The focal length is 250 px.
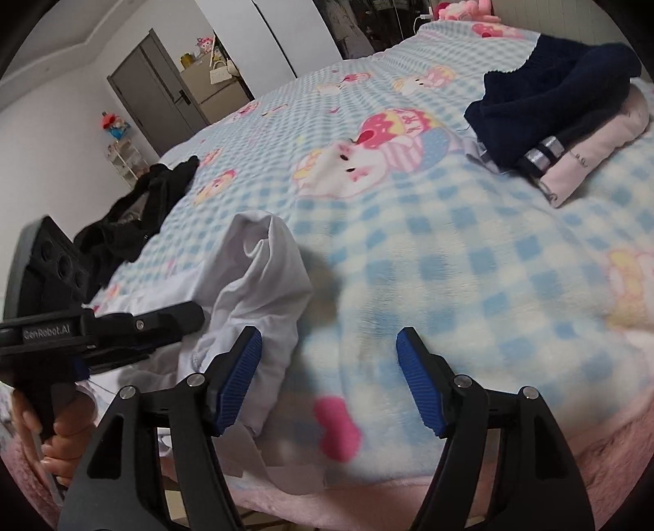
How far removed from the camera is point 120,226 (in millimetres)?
415

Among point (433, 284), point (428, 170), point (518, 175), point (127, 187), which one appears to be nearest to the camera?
point (433, 284)

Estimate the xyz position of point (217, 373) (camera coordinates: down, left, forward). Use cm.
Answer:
(3.7, 3.8, 7.7)

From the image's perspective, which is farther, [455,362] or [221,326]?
[221,326]

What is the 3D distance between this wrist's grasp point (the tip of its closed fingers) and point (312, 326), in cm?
1.6

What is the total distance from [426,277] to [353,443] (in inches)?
3.52

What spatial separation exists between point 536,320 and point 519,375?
0.027 m

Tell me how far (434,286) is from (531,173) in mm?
124

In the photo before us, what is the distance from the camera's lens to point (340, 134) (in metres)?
0.349

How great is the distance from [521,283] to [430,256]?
53 mm

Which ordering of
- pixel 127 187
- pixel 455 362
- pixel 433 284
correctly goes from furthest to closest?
pixel 127 187, pixel 433 284, pixel 455 362

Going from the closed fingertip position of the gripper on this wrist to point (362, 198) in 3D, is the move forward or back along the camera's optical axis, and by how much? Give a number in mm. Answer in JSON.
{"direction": "forward", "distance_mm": 75}

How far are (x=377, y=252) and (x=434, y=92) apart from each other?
41.0 centimetres

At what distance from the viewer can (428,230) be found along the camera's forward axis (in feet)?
0.450

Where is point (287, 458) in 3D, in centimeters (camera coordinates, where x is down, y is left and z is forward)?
(9.8, 1.9, 9.9)

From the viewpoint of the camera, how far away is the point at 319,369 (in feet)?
0.407

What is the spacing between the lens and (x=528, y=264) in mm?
97

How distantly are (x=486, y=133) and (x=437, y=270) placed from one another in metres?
0.141

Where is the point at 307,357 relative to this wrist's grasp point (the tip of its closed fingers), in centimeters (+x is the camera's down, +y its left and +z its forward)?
(1.3, 1.0, 0.2)

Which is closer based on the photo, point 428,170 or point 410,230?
point 410,230

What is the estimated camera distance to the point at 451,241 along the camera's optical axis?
0.127 m

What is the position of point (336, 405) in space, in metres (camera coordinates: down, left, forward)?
(0.067, -0.006, 0.108)

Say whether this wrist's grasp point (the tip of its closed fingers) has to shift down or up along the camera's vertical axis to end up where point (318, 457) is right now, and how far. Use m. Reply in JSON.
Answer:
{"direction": "down", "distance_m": 0.056}

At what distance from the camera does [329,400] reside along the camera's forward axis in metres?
0.111

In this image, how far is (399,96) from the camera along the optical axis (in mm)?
372

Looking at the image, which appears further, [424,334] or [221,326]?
[221,326]

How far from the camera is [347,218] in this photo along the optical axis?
191 mm
